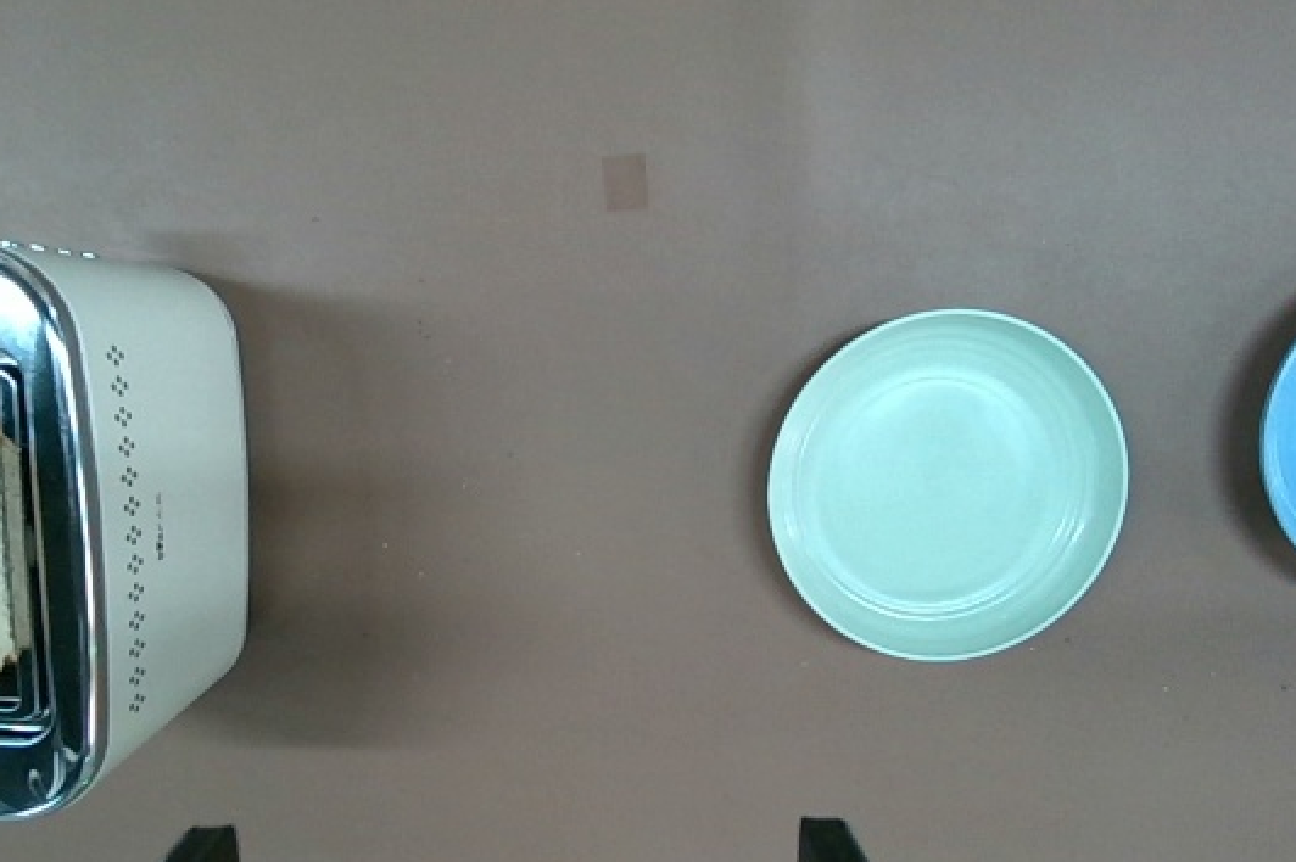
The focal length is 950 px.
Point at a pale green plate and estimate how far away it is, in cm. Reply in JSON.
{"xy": [948, 483], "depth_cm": 53.7}
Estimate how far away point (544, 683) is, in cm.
57.1
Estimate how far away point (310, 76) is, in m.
0.520
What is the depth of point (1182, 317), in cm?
52.4
